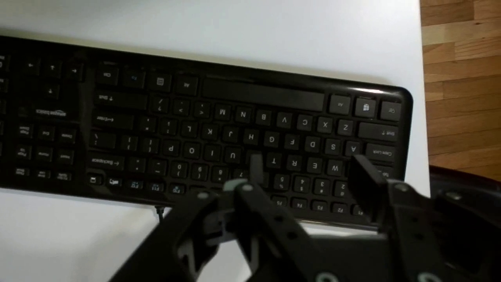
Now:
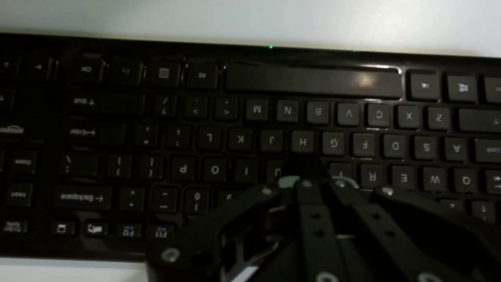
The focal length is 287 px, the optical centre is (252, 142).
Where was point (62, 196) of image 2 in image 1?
[92, 159]
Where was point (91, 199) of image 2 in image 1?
[111, 163]
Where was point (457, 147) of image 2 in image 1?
[353, 148]
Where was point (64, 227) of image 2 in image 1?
[94, 179]
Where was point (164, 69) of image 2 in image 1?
[160, 78]
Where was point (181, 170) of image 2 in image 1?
[170, 149]
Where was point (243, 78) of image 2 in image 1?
[214, 89]
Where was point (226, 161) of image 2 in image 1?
[199, 145]
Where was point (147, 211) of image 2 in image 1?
[147, 173]
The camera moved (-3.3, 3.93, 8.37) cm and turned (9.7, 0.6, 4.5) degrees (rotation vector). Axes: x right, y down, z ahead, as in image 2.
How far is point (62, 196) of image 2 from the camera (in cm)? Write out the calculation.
Same point in image 1: (92, 159)
Lens distortion: small
Without the rotation = (92, 159) rotated by (-9.7, -0.6, -4.5) degrees = (87, 222)
Shift in y = 222 - 196 = 26 px
Pixels from centre = 222 - 142 = 80 px
Depth = (focal length * move down - pixels from centre * move ahead) / shift = (287 * 3.93 - 80 * 8.37) / 26 = (1127.91 - 669.6) / 26 = 458.31 / 26 = 17.6 cm
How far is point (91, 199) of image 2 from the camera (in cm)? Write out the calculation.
Same point in image 1: (111, 163)
Lens distortion: small
Without the rotation = (111, 163) rotated by (-9.7, -0.6, -4.5) degrees = (107, 225)
Shift in y = 225 - 199 = 26 px
Pixels from centre = 225 - 142 = 83 px
Depth = (focal length * move down - pixels from centre * move ahead) / shift = (287 * 3.93 - 83 * 8.37) / 26 = (1127.91 - 694.71) / 26 = 433.2 / 26 = 16.7 cm
